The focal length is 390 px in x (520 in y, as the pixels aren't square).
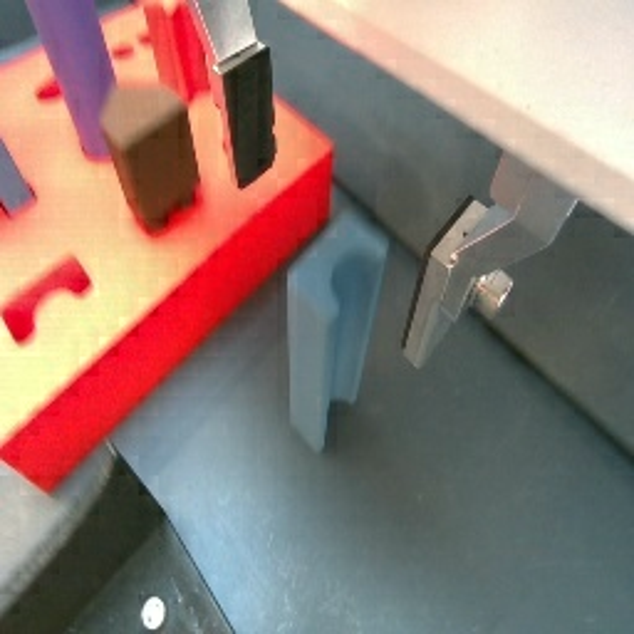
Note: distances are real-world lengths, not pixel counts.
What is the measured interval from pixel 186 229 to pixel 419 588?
19.4cm

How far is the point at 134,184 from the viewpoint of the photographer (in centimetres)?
19.8

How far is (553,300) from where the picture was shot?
9.31 inches

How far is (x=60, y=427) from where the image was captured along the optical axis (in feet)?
0.634

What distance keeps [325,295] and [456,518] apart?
13.1 centimetres

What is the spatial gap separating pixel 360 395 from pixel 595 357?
0.458ft

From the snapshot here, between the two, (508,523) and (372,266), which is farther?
(508,523)

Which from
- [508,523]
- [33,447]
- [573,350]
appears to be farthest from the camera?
[573,350]

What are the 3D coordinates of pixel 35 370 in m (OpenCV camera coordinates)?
(-0.133, 0.019, 0.185)

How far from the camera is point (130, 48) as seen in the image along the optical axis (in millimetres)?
318

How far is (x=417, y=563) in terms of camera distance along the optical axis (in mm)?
199

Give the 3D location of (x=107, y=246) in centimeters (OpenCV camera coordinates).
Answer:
(-11.6, -3.0, 22.0)

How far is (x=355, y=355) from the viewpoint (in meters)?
0.204

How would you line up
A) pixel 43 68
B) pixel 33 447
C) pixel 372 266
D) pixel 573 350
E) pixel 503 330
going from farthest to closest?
pixel 43 68
pixel 503 330
pixel 573 350
pixel 33 447
pixel 372 266

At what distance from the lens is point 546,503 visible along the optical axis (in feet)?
0.701

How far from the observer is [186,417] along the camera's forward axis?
231 millimetres

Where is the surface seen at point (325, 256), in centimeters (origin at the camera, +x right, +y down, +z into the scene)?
(0.6, -1.8, 15.5)

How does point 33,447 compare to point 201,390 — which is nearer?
point 33,447

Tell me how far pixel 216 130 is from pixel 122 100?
80mm

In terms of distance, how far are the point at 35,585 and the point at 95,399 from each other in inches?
2.90

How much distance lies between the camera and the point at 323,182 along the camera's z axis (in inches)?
10.88

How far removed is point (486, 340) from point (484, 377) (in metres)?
0.022

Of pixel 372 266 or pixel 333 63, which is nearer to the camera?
pixel 372 266
